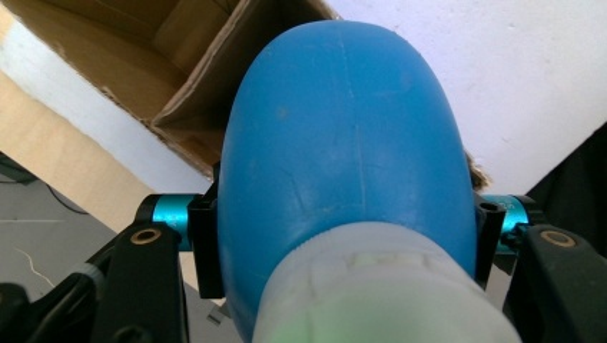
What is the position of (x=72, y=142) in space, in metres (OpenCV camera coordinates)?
(-0.257, -0.033, 0.342)

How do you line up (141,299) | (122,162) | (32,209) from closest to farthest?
(141,299) → (122,162) → (32,209)

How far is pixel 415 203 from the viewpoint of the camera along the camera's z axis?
69 mm

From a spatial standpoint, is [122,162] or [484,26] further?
[122,162]

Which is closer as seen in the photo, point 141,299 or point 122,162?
point 141,299

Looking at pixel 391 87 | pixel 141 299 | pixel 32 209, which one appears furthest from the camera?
pixel 32 209

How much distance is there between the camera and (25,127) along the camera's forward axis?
1.112ft

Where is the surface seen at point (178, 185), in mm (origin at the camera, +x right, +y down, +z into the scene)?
(-138, 15, 340)

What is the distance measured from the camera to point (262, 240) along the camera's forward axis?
7.0 cm

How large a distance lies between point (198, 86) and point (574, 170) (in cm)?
42.7

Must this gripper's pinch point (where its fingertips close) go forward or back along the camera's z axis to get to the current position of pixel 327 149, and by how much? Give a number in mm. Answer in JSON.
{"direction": "back", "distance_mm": 42}

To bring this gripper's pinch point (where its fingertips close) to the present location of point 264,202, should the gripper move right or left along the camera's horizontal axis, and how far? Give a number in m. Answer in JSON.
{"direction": "left", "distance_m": 0.019}

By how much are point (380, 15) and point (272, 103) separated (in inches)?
10.34

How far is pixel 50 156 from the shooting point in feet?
1.138

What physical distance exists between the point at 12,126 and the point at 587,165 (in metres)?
0.654

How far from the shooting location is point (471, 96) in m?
0.307

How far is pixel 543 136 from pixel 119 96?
1.228 feet

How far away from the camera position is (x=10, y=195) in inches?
41.84

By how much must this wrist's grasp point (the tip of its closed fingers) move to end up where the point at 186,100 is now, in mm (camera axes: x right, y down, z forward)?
(-70, -44, 46)

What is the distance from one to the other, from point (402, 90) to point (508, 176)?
31.5 centimetres

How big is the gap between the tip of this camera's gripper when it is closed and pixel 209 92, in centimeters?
12.0

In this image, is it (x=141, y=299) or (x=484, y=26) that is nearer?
(x=141, y=299)

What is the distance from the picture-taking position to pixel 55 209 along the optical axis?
1.076 m

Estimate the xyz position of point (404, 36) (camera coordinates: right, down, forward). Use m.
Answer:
(0.096, -0.129, 0.295)

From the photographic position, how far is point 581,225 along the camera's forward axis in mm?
355

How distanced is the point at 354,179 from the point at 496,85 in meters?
0.307

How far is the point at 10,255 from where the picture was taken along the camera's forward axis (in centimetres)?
110.7
